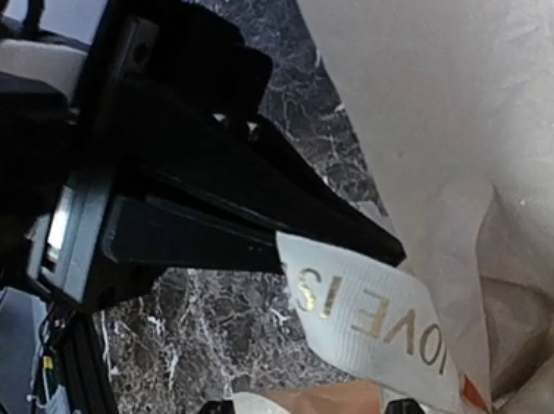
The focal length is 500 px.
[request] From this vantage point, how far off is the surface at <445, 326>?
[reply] 12.0 centimetres.
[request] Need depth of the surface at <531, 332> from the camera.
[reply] 14.0 centimetres.
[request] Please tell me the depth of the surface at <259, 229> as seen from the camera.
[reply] 13.0 centimetres.
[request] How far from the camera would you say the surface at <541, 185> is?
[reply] 12.5 centimetres.
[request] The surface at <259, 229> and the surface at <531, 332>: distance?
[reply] 9.0 centimetres.
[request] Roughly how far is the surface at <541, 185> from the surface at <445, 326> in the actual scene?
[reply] 4.7 centimetres.
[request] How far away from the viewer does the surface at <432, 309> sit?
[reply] 10.9 centimetres.
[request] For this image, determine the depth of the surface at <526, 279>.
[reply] 13.7 centimetres.
